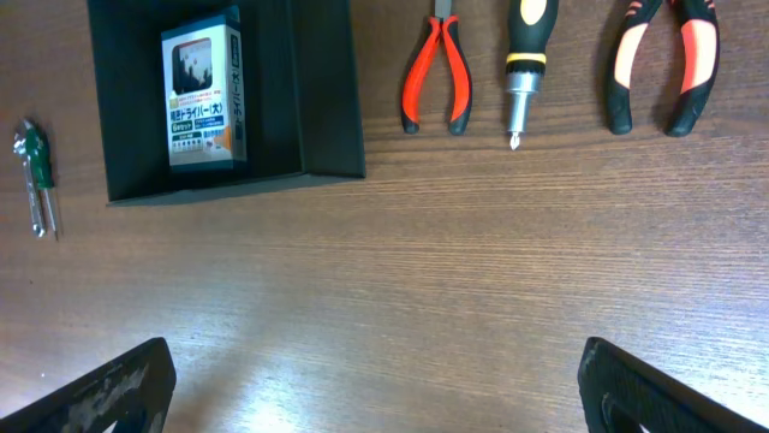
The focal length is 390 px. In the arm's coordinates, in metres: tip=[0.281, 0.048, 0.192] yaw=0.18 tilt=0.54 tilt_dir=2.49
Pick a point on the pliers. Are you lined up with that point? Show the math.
Pliers: at (620, 119)
Where the gripper would land: (486, 255)
Error right in the picture ≈ 0.080 m
Error up in the picture ≈ 0.089 m
Picture right, in the arm's axes = (cos(yaw), sin(yaw)) = (cos(0.18), sin(0.18)) = (0.984, 0.179)
Picture up, in the arm's axes = (-sin(yaw), cos(yaw)) = (-0.179, 0.984)
Move = error right × picture right + error up × picture up = 0.080 × (0.984, 0.179) + 0.089 × (-0.179, 0.984) = (0.063, 0.102) m
Goal = tip + move = (0.281, 0.048) + (0.063, 0.102) = (0.344, 0.150) m
Distance to move = √(0.063² + 0.102²) = 0.120 m
Lined up (within 0.02 m)? 0.120 ≥ 0.02, so no
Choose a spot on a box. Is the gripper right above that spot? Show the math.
Box: at (297, 58)
Where the gripper would land: (486, 255)
Error right in the picture ≈ -0.108 m
Error up in the picture ≈ 0.127 m
Picture right, in the arm's axes = (cos(yaw), sin(yaw)) = (cos(0.18), sin(0.18)) = (0.984, 0.179)
Picture up, in the arm's axes = (-sin(yaw), cos(yaw)) = (-0.179, 0.984)
Move = error right × picture right + error up × picture up = -0.108 × (0.984, 0.179) + 0.127 × (-0.179, 0.984) = (-0.129, 0.106) m
Goal = tip + move = (0.281, 0.048) + (-0.129, 0.106) = (0.152, 0.154) m
Distance to move = √((-0.129)² + 0.106²) = 0.167 m
Lined up (within 0.02 m)? 0.167 ≥ 0.02, so no
